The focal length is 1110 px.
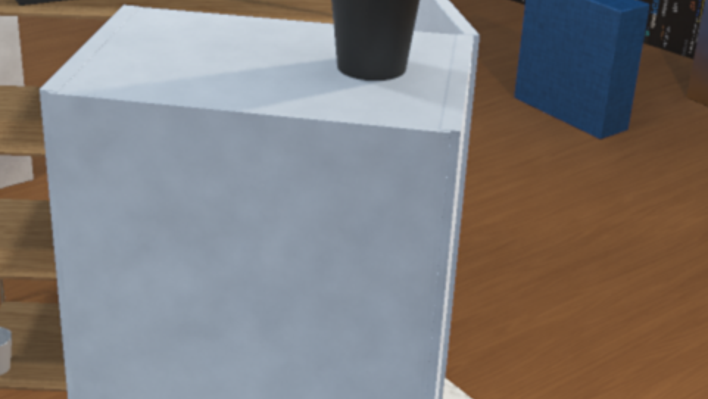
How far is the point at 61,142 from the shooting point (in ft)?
2.892

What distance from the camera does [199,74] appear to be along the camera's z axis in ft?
2.975

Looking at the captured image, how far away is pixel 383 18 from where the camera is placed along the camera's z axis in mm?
877

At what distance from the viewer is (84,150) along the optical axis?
88.2cm

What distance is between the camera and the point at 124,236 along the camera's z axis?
3.006 feet

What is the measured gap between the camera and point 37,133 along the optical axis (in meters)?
2.161

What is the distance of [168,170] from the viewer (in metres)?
0.880

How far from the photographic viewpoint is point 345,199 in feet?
2.854

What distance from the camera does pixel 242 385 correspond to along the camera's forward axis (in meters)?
0.973

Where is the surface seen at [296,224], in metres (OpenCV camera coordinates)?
(-0.046, 0.020, 0.887)
